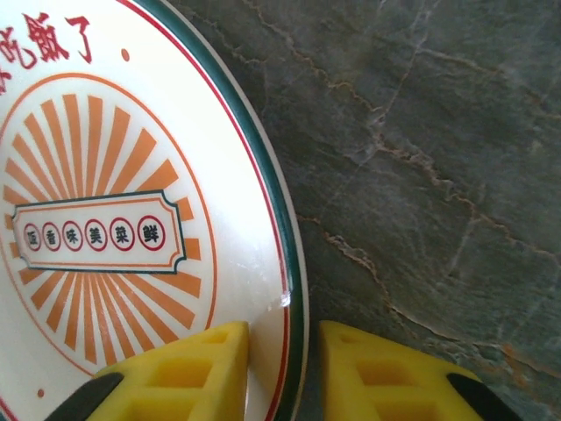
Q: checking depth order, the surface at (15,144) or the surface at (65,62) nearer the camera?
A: surface at (65,62)
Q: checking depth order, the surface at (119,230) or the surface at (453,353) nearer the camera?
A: surface at (453,353)
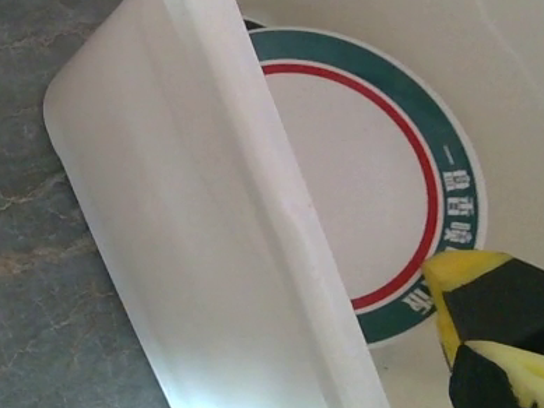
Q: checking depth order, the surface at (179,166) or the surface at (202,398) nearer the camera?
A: surface at (179,166)
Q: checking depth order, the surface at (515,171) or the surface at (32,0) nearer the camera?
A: surface at (32,0)
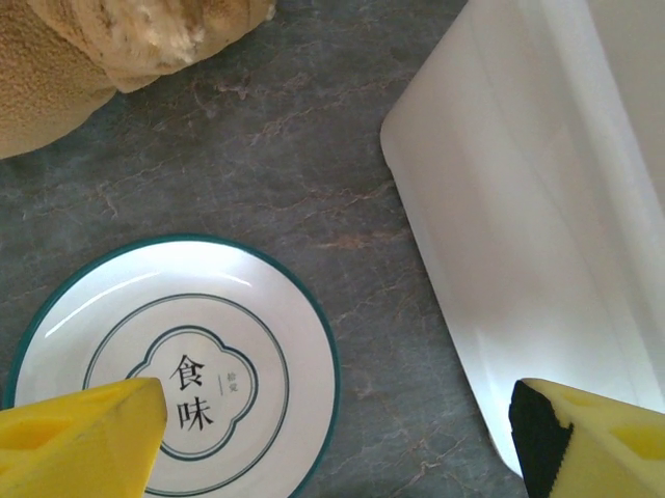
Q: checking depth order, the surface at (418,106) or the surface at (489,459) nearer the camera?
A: surface at (418,106)
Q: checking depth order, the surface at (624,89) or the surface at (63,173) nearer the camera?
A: surface at (624,89)
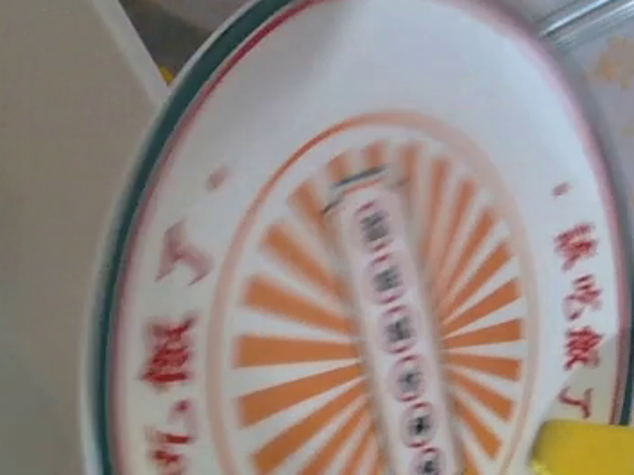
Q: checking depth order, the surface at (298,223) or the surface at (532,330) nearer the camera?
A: surface at (298,223)
